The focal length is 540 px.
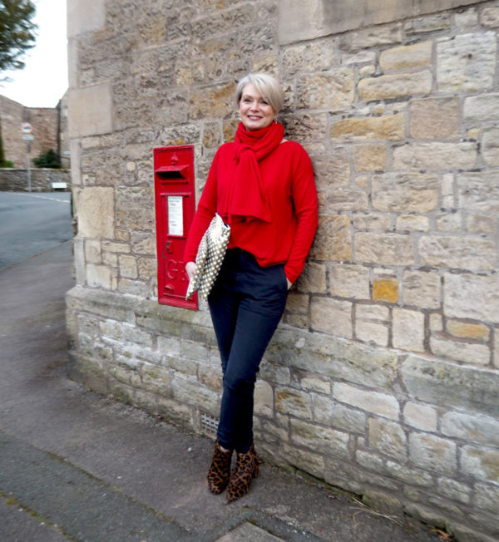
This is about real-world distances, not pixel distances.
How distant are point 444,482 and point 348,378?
70cm

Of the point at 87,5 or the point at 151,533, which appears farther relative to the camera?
the point at 87,5

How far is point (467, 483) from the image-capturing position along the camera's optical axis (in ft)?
8.63

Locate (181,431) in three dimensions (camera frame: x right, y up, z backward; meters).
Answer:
(-0.50, -1.18, -4.00)

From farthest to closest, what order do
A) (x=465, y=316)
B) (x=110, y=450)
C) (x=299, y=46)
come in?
(x=110, y=450), (x=299, y=46), (x=465, y=316)

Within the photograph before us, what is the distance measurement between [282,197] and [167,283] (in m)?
1.51

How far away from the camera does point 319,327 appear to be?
3184 millimetres

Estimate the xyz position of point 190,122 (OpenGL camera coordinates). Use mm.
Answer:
(-414, 1033, -3781)

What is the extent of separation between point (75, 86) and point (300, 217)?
2.80 meters

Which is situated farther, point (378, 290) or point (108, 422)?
point (108, 422)

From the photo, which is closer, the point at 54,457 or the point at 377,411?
the point at 377,411

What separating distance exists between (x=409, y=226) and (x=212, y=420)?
77.8 inches

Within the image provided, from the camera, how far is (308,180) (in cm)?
293

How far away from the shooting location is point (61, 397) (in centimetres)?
468

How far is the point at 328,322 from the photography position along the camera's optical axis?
3139 millimetres

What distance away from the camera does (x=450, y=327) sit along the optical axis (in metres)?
2.67

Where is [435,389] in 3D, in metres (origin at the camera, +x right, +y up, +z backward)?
(0.92, -0.59, -2.70)

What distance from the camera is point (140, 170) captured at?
4211mm

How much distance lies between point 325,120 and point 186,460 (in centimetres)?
230

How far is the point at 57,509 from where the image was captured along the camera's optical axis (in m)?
3.02

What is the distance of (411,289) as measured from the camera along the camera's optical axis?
2.78m

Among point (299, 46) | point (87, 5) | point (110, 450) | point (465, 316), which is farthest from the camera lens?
point (87, 5)

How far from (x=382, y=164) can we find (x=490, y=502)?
1.73m
